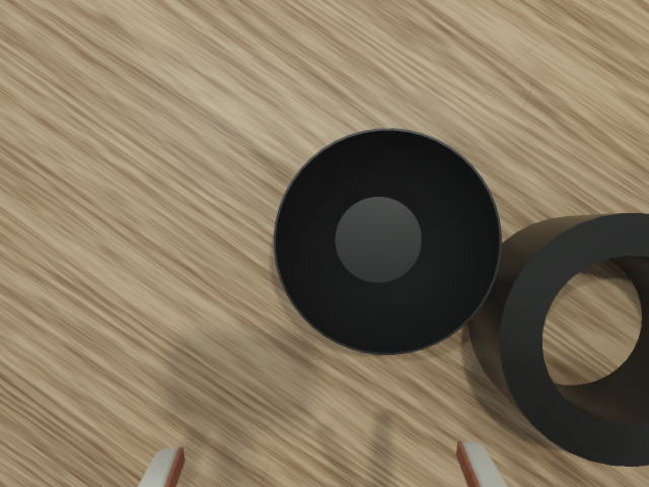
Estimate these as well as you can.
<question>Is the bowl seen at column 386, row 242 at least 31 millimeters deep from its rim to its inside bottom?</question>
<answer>Yes.</answer>
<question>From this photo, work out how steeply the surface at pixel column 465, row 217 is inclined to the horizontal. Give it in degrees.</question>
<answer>59 degrees.</answer>
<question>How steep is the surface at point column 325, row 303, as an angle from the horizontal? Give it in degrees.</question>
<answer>59 degrees.</answer>
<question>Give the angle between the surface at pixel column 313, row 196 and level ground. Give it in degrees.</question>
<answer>56 degrees.</answer>
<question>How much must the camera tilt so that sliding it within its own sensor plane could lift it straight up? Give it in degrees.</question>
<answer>87 degrees.</answer>
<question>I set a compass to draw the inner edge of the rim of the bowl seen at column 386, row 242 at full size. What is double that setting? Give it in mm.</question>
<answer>101 millimeters.</answer>
